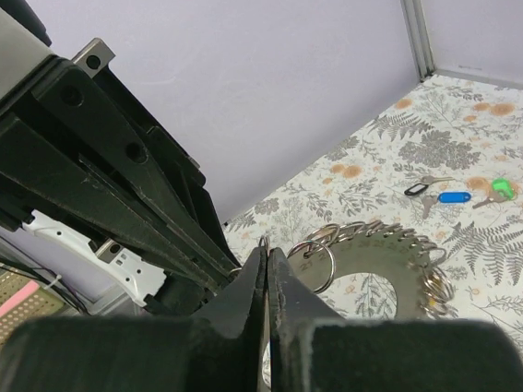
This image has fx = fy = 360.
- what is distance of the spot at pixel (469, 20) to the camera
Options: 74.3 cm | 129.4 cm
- 74.3 cm
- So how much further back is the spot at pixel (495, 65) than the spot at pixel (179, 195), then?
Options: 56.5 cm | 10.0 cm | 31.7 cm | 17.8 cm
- 56.5 cm
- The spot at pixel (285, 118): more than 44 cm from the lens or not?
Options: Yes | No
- Yes
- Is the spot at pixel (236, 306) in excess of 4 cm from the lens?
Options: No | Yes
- Yes
